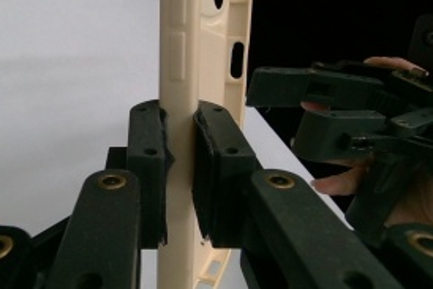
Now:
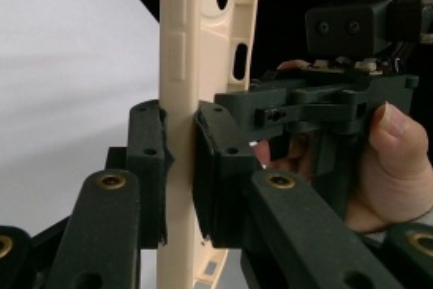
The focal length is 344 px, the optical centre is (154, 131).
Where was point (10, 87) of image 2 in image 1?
[71, 109]
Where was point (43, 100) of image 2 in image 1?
[99, 120]
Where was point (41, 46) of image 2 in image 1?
[96, 69]
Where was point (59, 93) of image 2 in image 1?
[112, 114]
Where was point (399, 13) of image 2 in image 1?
moved
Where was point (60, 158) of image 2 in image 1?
hidden
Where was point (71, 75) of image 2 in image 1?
[122, 95]
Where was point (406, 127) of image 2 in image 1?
moved
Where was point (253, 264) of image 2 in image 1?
on the gripper
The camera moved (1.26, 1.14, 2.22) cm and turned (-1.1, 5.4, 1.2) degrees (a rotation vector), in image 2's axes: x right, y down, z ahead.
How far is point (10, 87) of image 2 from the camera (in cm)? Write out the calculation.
In image 1: (71, 109)
Lens distortion: small
With the camera's turn undone = (71, 109) rotated by (1.1, -5.4, -1.2) degrees = (35, 104)
Shift in x = 35 - 10 = 25 px
Pixels from centre = 35 - 154 = -119 px
Depth = (focal length * move right - pixels from centre * move ahead) / shift = (344 * 1.26 - (-119) * 2.22) / 25 = (433.44 - (-264.18)) / 25 = 697.62 / 25 = 27.9 cm
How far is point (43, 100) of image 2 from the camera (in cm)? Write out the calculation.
In image 1: (99, 120)
Lens distortion: small
With the camera's turn undone = (99, 120) rotated by (1.1, -5.4, -1.2) degrees = (65, 115)
Shift in x = 65 - 43 = 22 px
Pixels from centre = 65 - 154 = -89 px
Depth = (focal length * move right - pixels from centre * move ahead) / shift = (344 * 1.26 - (-89) * 2.22) / 22 = (433.44 - (-197.58)) / 22 = 631.02 / 22 = 28.7 cm
